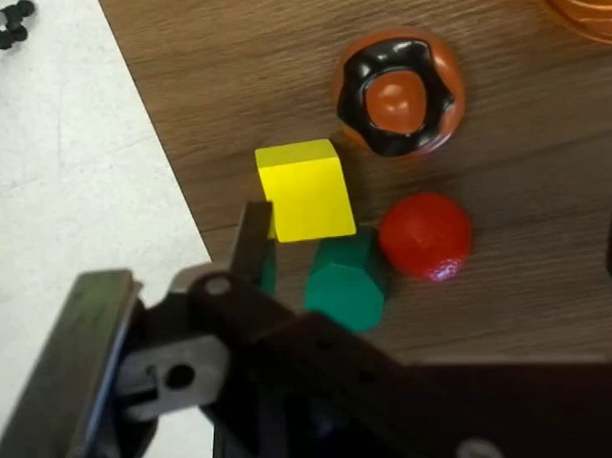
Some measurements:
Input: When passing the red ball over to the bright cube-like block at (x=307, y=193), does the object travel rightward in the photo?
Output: no
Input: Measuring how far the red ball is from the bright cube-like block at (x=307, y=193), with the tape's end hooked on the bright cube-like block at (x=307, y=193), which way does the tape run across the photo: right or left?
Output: right
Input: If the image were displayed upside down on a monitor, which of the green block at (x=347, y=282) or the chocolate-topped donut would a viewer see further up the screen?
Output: the green block
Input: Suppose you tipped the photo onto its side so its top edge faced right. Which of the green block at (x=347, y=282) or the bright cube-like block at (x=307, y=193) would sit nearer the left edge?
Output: the green block
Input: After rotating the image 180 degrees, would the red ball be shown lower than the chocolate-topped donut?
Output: no
